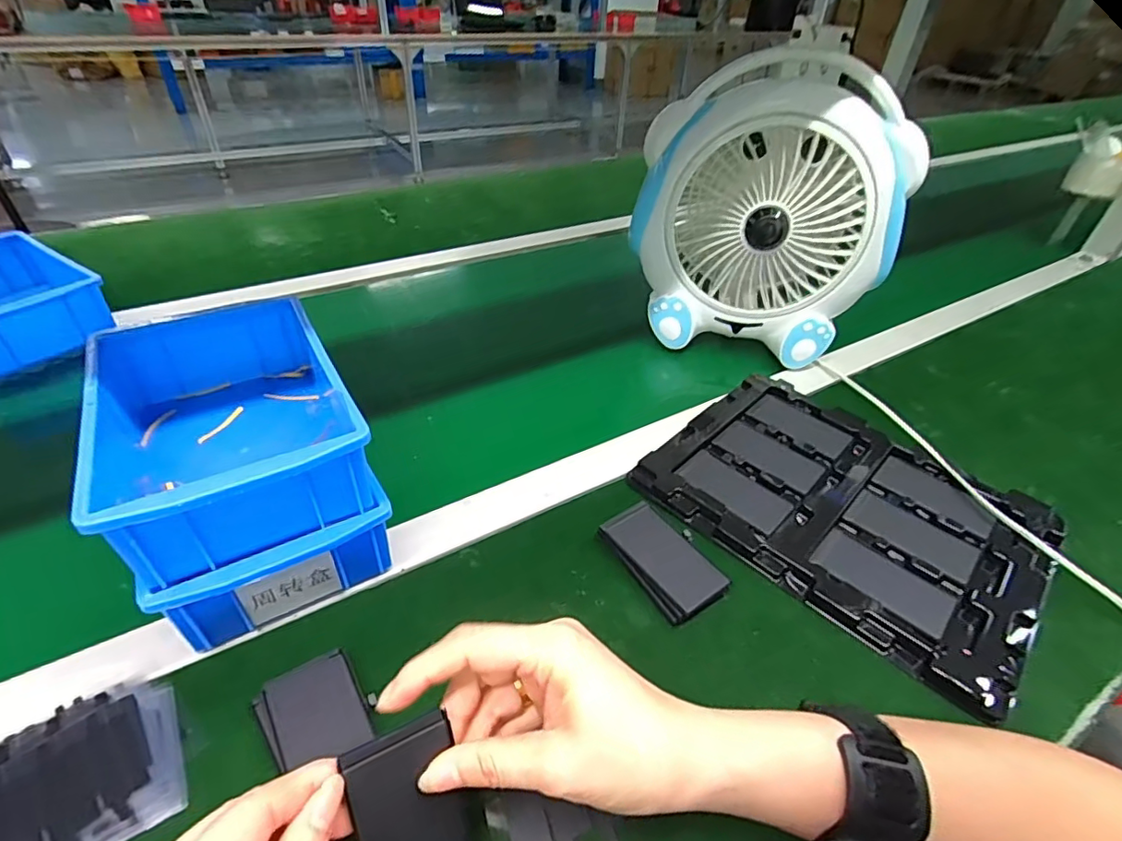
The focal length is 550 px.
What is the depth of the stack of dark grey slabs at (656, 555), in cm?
39.4
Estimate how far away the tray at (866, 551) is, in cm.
44.7
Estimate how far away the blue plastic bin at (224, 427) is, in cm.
35.5
